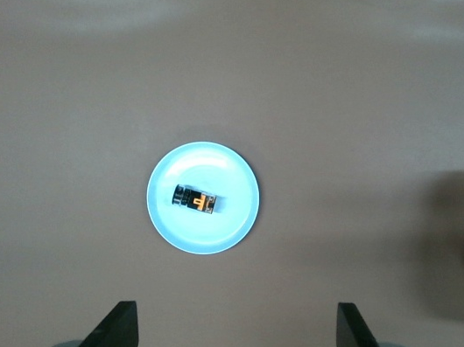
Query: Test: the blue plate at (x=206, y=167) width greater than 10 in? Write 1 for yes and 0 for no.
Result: 0
